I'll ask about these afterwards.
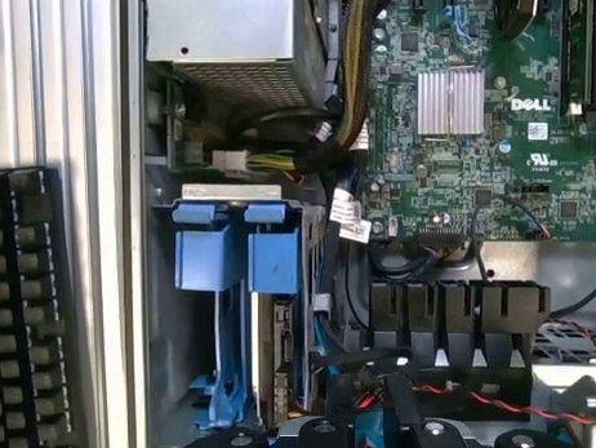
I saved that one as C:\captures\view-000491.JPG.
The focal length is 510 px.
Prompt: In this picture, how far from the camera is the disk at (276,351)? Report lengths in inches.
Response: Somewhere near 9.1 in.

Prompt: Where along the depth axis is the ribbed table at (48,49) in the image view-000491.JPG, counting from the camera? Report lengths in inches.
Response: About 15.9 in.

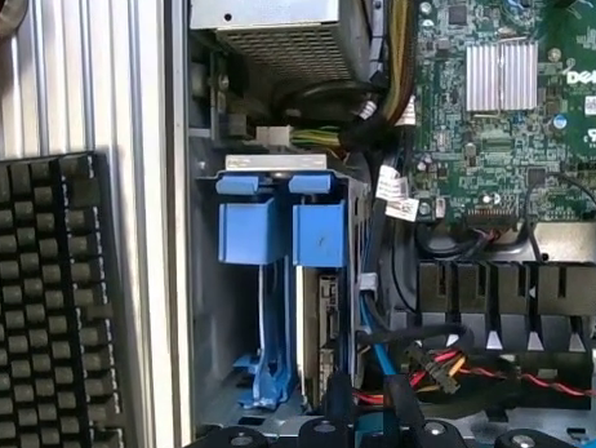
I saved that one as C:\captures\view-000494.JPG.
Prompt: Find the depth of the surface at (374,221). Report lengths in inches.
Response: Roughly 11.0 in.

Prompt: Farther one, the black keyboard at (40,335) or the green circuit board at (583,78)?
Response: My answer is the black keyboard.

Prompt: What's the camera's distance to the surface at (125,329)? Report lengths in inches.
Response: Estimated at 16.3 in.

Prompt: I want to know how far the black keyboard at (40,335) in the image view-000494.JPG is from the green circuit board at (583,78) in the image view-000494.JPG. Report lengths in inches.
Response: They're about 16.8 in apart.

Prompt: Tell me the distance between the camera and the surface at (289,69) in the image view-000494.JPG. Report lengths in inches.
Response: It's roughly 10.7 in from the lens.

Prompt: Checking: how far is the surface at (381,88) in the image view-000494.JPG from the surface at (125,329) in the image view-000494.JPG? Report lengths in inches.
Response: Close to 11.0 in.

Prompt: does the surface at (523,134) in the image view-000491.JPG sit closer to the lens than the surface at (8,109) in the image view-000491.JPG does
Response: Yes.

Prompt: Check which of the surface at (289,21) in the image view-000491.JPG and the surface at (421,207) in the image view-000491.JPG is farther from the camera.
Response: The surface at (421,207) in the image view-000491.JPG is the more distant one.

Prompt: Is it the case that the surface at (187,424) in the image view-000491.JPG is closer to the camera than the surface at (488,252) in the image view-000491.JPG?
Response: Yes.

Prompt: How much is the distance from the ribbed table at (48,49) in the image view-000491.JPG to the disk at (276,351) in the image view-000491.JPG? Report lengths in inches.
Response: Just about 12.5 in.

